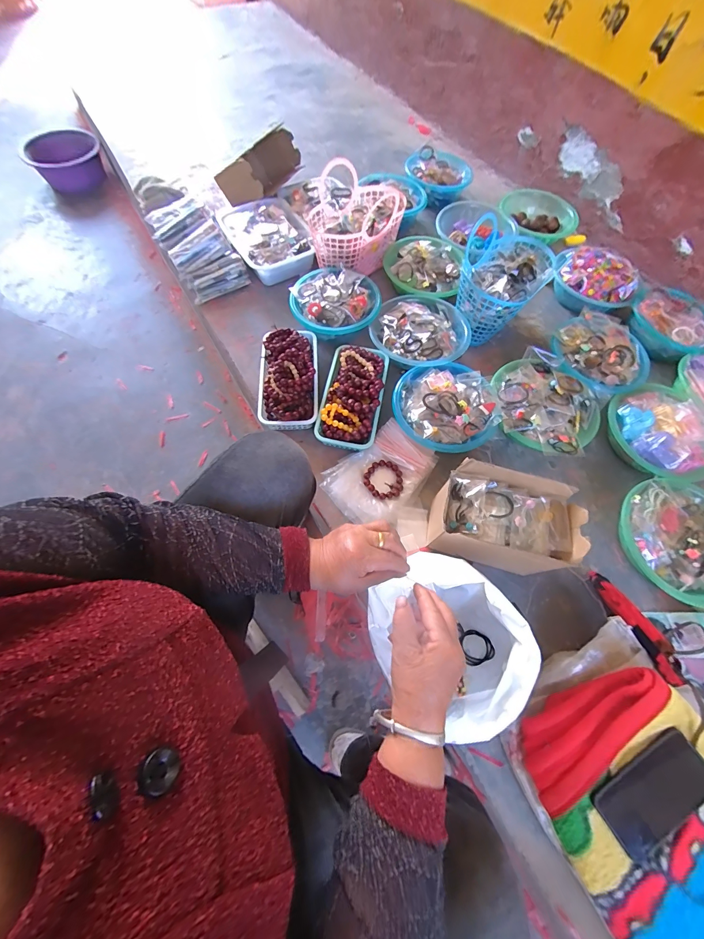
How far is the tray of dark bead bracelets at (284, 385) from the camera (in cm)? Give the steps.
Opposite edges: (289, 328), (286, 430)
Physical size: about 22.7 cm
Apparent size = sqrt((289 - 286)^2 + (430 - 328)^2) = 102 px
Focal length: about 340 px
Depth = focal length * physical size / apparent size = 340 * 22.7 / 102 = 75.7 cm
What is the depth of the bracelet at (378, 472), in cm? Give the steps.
Opposite edges: (382, 459), (382, 501)
Physical size: about 8.7 cm
Apparent size = 501 - 459 = 42 px
Depth = focal length * physical size / apparent size = 340 * 8.7 / 42 = 70.4 cm
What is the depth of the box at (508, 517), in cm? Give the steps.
Opposite edges: (432, 503), (590, 546)
Physical size: about 29.4 cm
Apparent size = sqrt((590 - 432)^2 + (546 - 503)^2) = 164 px
Depth = focal length * physical size / apparent size = 340 * 29.4 / 164 = 61.0 cm
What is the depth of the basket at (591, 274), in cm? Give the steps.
Opposite edges: (553, 279), (639, 279)
Physical size: about 23.7 cm
Apparent size = 639 - 553 = 86 px
Depth = focal length * physical size / apparent size = 340 * 23.7 / 86 = 93.7 cm
